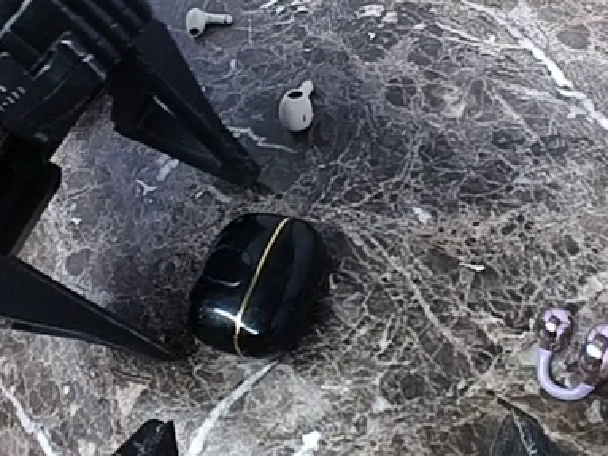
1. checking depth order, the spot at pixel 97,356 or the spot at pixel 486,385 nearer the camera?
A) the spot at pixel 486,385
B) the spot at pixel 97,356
A
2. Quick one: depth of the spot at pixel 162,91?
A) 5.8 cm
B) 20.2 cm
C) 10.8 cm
B
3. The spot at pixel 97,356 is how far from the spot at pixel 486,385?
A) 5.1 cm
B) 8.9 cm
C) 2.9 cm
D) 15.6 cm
D
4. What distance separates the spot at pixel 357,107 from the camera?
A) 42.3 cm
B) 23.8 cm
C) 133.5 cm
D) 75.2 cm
B
